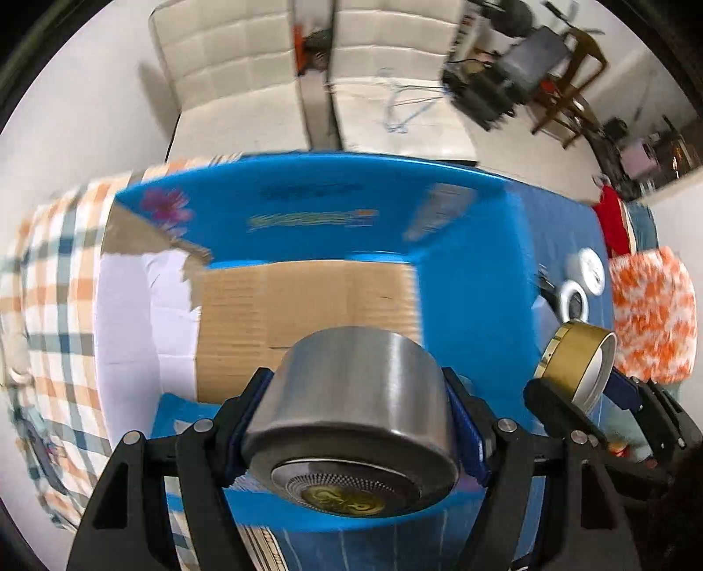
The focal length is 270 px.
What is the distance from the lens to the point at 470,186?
0.194 metres

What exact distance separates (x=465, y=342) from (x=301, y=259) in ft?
0.591

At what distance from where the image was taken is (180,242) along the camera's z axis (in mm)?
214

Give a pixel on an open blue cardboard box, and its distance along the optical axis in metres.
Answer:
(308, 211), 0.214 metres

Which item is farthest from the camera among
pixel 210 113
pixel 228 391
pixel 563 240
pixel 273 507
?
pixel 210 113

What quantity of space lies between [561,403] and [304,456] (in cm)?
11.1

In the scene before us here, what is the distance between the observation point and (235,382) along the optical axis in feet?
0.789

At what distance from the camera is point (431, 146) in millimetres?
651

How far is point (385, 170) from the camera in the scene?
183 millimetres

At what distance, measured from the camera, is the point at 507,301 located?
0.196m

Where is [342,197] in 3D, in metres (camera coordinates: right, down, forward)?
(-0.009, -0.080, 0.205)

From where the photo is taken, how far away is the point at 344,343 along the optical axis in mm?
93

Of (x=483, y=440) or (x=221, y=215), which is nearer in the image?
(x=483, y=440)

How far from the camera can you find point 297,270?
264 mm

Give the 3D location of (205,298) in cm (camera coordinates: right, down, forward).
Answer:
(-15.1, 0.0, 24.4)

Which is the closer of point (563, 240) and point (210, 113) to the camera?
point (563, 240)

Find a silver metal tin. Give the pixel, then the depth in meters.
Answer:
(352,404), 0.069 meters

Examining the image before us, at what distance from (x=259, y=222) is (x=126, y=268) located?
12.5 centimetres

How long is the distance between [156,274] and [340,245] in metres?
0.180
